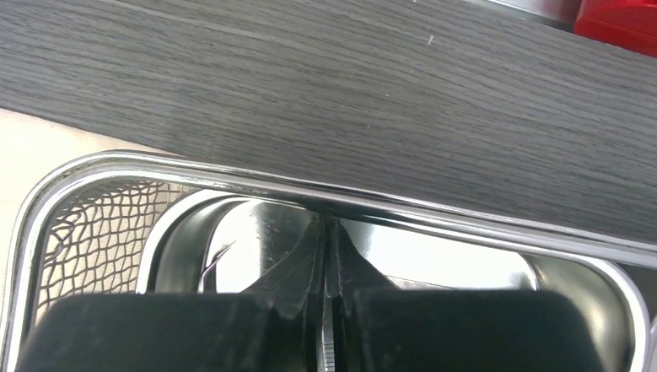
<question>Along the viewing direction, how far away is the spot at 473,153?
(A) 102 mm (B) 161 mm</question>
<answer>B</answer>
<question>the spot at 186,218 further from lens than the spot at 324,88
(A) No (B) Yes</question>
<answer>A</answer>
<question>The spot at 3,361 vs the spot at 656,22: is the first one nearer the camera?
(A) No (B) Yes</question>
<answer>B</answer>
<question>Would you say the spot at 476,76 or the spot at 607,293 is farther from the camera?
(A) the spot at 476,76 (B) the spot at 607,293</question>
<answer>A</answer>
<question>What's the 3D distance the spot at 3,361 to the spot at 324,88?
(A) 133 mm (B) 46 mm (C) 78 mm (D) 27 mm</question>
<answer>A</answer>
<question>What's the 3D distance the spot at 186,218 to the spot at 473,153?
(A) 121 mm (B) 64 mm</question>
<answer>A</answer>
